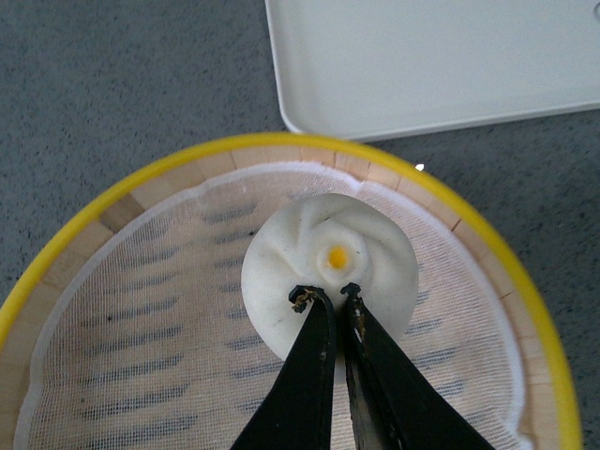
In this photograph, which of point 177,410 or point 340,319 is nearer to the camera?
point 340,319

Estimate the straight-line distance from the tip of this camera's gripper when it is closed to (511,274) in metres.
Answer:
0.087

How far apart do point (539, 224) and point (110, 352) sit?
245mm

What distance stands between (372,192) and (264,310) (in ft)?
0.343

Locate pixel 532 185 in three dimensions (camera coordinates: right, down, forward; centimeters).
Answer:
(14.7, -2.9, 23.4)

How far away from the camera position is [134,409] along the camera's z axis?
16.4 centimetres

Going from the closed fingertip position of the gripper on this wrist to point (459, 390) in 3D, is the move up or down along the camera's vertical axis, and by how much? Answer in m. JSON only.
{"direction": "down", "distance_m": 0.047}

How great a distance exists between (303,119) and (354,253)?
184mm

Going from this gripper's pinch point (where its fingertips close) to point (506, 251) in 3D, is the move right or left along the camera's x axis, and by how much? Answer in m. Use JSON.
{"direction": "right", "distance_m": 0.074}

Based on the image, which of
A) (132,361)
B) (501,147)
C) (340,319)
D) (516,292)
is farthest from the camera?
(501,147)

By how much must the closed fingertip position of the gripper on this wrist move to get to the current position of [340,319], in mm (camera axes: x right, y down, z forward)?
(1, 0, -13)

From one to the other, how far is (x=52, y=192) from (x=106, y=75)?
11.0cm

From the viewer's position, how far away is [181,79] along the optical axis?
28.7 cm

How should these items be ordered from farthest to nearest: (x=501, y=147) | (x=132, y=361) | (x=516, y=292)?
(x=501, y=147)
(x=132, y=361)
(x=516, y=292)

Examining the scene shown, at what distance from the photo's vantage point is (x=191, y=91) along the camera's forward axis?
0.281 m

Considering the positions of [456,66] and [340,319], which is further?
[456,66]

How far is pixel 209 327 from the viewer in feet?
0.585

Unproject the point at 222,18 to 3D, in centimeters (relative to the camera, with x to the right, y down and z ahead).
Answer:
(-6.6, -18.1, 31.7)

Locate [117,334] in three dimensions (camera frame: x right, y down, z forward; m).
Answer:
(-0.087, 0.050, 0.177)

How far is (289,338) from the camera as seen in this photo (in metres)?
0.098

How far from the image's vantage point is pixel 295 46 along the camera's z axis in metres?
0.296

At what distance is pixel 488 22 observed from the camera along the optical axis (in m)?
0.304

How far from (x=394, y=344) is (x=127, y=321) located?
0.147 m

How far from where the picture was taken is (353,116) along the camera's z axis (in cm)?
26.4

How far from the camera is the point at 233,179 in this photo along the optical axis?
0.195m

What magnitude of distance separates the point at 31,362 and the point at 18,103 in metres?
0.233

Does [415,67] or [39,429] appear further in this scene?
[415,67]
